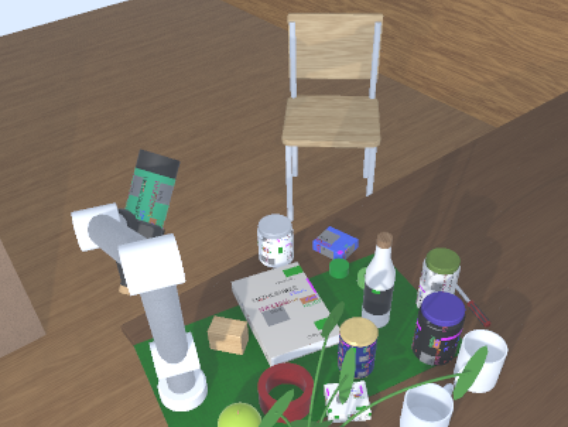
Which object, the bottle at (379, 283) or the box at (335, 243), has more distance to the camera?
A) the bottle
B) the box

B

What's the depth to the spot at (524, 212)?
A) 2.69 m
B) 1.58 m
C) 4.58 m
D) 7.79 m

B

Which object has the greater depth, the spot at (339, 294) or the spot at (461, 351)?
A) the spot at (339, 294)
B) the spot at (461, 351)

A

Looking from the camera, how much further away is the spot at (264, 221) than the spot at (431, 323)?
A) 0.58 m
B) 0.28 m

B

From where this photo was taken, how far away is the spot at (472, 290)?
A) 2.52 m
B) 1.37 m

B

